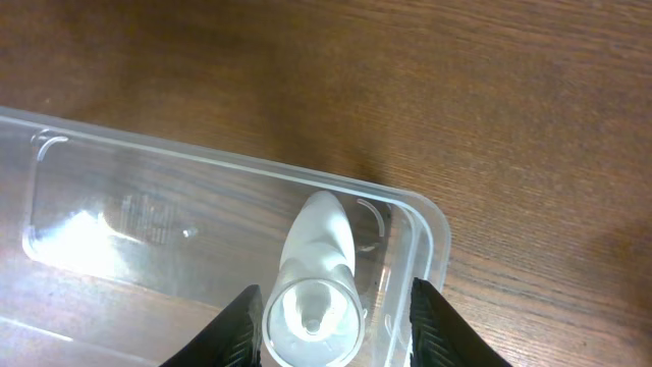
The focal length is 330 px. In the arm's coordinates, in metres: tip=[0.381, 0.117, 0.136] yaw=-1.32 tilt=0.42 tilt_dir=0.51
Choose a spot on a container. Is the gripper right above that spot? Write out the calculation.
Container: pixel (146, 219)
Spot straight below the gripper: (347, 226)
Gap right in the picture ≈ -0.159 m
Gap up in the picture ≈ 0.001 m
Picture right, in the arm's axes = (cos(yaw), sin(yaw)) = (cos(-1.32), sin(-1.32)) = (0.248, -0.969)
Picture up, in the arm's axes = (-sin(yaw), cos(yaw)) = (0.969, 0.248)
Move = gap right × picture right + gap up × picture up = -0.159 × (0.248, -0.969) + 0.001 × (0.969, 0.248) = (-0.038, 0.154) m
Target = tip + move = (0.381, 0.117) + (-0.038, 0.154) = (0.343, 0.271) m
Length of the move = √((-0.038)² + 0.154²) = 0.159 m
Lined up (within 0.02 m)? 0.159 ≥ 0.02, so no
